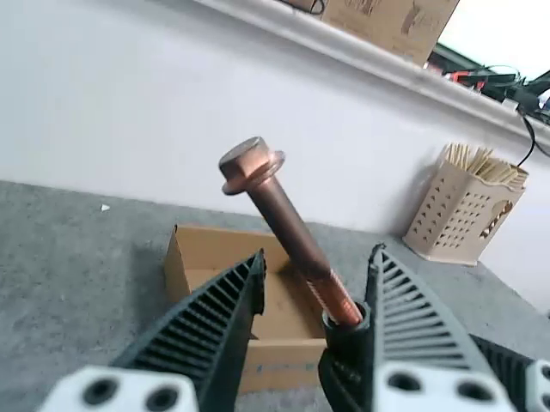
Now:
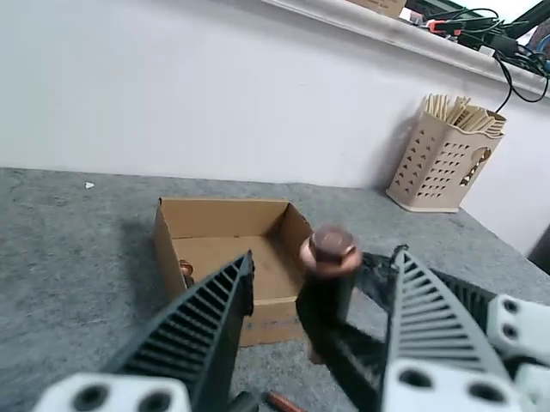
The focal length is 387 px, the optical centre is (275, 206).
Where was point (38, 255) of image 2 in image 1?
[44, 274]
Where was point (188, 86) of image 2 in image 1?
[213, 117]
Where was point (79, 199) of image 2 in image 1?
[93, 221]
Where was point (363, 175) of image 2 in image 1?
[380, 220]
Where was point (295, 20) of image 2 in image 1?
[322, 62]
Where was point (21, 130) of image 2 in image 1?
[44, 149]
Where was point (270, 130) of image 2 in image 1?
[289, 166]
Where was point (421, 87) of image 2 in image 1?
[442, 136]
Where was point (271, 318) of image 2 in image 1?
[283, 362]
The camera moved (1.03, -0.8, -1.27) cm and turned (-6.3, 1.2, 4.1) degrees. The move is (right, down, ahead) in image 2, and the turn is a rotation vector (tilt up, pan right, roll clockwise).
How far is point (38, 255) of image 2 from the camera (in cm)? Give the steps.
In image 1: (44, 274)
Lens distortion: small
With the camera's turn undone = (44, 274) rotated by (6.3, -1.2, -4.1) degrees = (41, 248)
Shift in y = 248 - 255 = -7 px, too small to triangulate
Depth by eye ≈ 33.7 cm
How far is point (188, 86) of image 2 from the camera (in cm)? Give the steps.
In image 1: (213, 117)
Lens distortion: small
With the camera's turn undone = (213, 117) rotated by (6.3, -1.2, -4.1) degrees = (195, 76)
Shift in y = 76 - 86 = -10 px
Pixels from centre = 76 - 206 = -130 px
Depth = (focal length × move down - pixels from centre × move ahead) / shift = (387 × (-0.8) - (-130) × (-1.27)) / (-10) = (-309.6 - 165.1) / (-10) = -474.7 / (-10) = 47.5 cm
